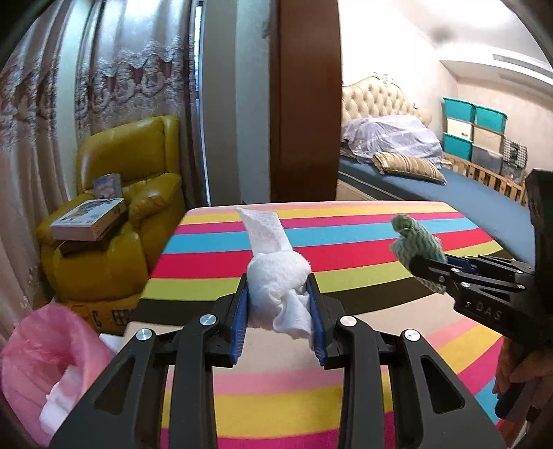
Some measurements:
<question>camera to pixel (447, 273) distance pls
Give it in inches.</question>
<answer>Depth: 5.0 in.</answer>
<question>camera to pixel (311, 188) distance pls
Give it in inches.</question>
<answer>Depth: 31.5 in.</answer>
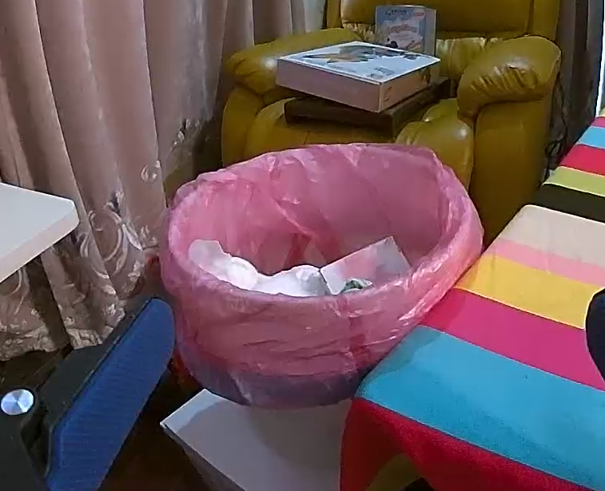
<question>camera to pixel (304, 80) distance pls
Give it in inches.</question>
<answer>Depth: 45.0 in.</answer>
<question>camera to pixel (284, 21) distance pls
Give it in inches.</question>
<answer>Depth: 61.9 in.</answer>
